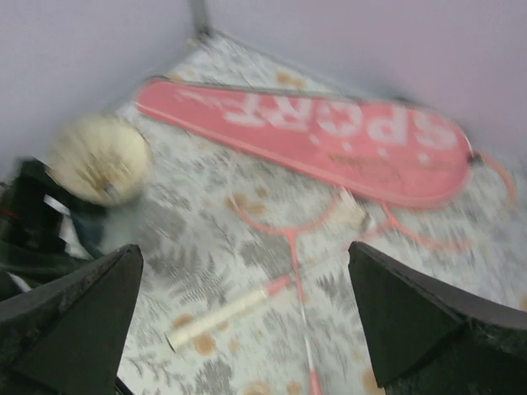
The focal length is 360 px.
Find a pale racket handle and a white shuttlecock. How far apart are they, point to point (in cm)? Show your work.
Pale racket handle: at (181, 335), depth ≈ 53.2 cm
White shuttlecock: at (100, 159), depth ≈ 26.1 cm
Difference in the image plane ≈ 22.4 cm
Depth difference = 53.2 - 26.1 = 27.1 cm
Total distance = √(difference in the image plane² + depth difference²) = √(22.4² + 27.1²) = 35.2 cm
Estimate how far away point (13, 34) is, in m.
0.673
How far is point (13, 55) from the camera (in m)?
0.693
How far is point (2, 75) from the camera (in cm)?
69.7
